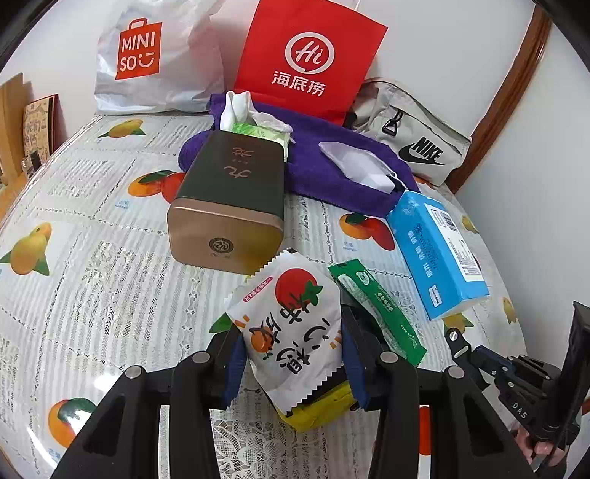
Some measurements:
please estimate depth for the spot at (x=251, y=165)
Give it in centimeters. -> 18.2 centimeters
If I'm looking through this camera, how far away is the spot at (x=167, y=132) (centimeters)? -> 29.0 centimeters
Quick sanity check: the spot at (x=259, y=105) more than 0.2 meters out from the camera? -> yes
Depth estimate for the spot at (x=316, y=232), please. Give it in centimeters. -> 25.2 centimeters
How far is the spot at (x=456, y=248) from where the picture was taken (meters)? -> 0.231 meters
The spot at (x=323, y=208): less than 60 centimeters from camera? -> yes
